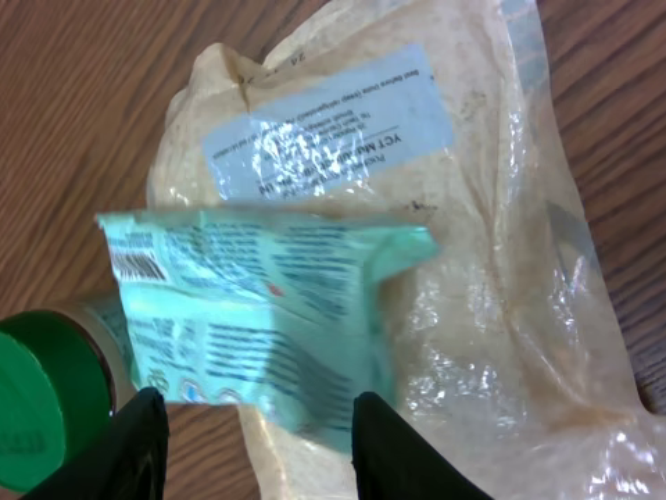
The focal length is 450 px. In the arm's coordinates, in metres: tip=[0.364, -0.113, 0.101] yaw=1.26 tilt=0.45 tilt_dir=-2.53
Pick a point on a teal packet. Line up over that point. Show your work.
Teal packet: pixel (249, 284)
Spot straight below the gripper: (326, 339)
Offset right in the image ≈ -0.024 m
Offset up in the image ≈ 0.015 m
Image right, in the arm's axes = (cos(yaw), sin(yaw)) = (cos(1.26), sin(1.26)) = (0.306, 0.952)
Image up, in the arm's axes = (-sin(yaw), cos(yaw)) = (-0.952, 0.306)
Move = offset right · image right + offset up · image up = -0.024 · (0.306, 0.952) + 0.015 · (-0.952, 0.306) = (-0.022, -0.018) m
New position = tip + move = (0.364, -0.113) + (-0.022, -0.018) = (0.342, -0.131) m
Distance to move = √((-0.022)² + (-0.018)²) = 0.028 m
Lined up to begin with (within 0.02 m)? 0.028 ≥ 0.02, so no
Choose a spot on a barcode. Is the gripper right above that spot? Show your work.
Barcode: pixel (133, 265)
Spot straight below the gripper: (326, 339)
Offset right in the image ≈ -0.071 m
Offset up in the image ≈ 0.017 m
Image right, in the arm's axes = (cos(yaw), sin(yaw)) = (cos(1.26), sin(1.26)) = (0.306, 0.952)
Image up, in the arm's axes = (-sin(yaw), cos(yaw)) = (-0.952, 0.306)
Move = offset right · image right + offset up · image up = -0.071 · (0.306, 0.952) + 0.017 · (-0.952, 0.306) = (-0.038, -0.062) m
New position = tip + move = (0.364, -0.113) + (-0.038, -0.062) = (0.326, -0.175) m
Distance to move = √((-0.038)² + (-0.062)²) = 0.073 m
Lined up (within 0.02 m)? 0.073 ≥ 0.02, so no
